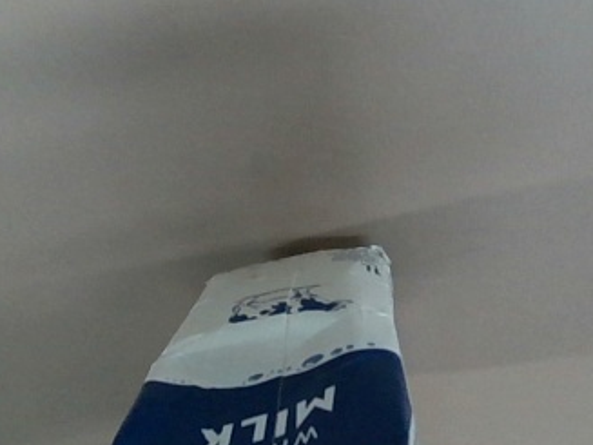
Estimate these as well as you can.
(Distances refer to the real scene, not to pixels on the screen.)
the point at (x=539, y=79) to the point at (x=336, y=404) straight line	174 mm
the point at (x=173, y=98) to the point at (x=555, y=347) straight line	201 mm
the point at (x=419, y=86) to the point at (x=403, y=117) straight line	14 mm
range offset the point at (x=403, y=117) behind the point at (x=336, y=404)	124 mm
